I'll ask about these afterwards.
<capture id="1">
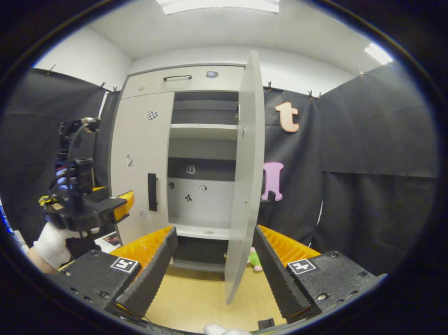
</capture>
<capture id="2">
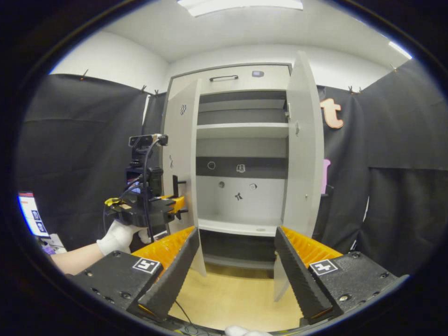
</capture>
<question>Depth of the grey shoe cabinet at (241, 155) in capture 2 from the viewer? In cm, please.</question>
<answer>Around 81 cm.</answer>
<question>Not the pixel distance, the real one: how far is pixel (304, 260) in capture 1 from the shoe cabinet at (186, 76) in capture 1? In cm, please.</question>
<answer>About 65 cm.</answer>
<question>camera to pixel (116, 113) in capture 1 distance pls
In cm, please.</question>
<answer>It's 45 cm away.</answer>
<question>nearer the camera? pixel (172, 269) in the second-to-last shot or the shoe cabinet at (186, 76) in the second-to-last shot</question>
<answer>The shoe cabinet at (186, 76) in the second-to-last shot.</answer>
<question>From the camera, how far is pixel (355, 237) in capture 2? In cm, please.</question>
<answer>Approximately 71 cm.</answer>
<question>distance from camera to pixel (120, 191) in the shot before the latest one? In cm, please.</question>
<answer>I'd estimate 46 cm.</answer>
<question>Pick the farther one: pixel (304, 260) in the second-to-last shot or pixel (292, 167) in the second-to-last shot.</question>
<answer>Pixel (292, 167) in the second-to-last shot, by depth.</answer>
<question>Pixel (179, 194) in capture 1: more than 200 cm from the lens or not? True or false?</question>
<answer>false</answer>
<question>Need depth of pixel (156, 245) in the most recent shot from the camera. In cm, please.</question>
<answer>Roughly 10 cm.</answer>
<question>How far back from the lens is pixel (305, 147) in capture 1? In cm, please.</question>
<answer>About 105 cm.</answer>
